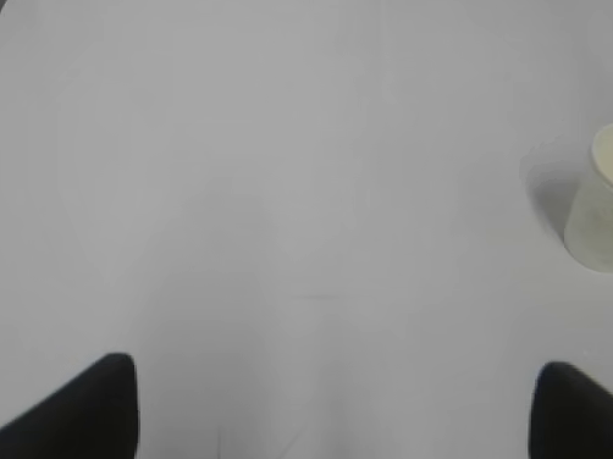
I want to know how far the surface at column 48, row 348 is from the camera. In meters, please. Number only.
0.392
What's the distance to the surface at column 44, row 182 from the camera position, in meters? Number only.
0.487
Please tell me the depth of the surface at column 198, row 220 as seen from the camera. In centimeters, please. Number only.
46.0
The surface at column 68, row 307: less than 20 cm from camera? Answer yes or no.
No
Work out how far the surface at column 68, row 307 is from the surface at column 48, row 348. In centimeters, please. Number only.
3.1
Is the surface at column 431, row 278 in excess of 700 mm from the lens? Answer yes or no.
No
